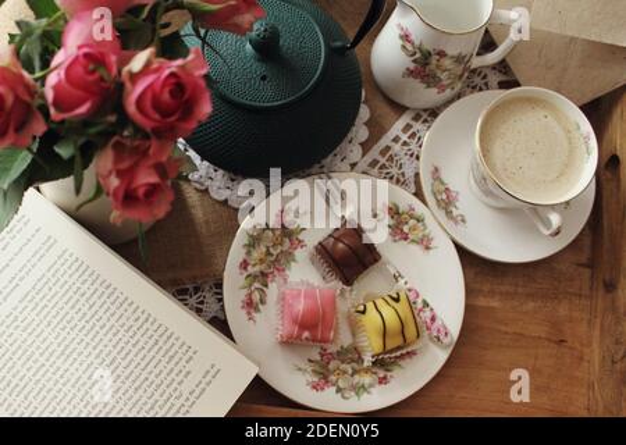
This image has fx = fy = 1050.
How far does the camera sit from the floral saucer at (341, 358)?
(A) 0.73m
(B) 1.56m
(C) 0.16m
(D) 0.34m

(A)

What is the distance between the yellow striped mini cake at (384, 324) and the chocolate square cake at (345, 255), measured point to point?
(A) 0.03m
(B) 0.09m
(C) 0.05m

(C)

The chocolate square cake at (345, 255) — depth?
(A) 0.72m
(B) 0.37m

(A)

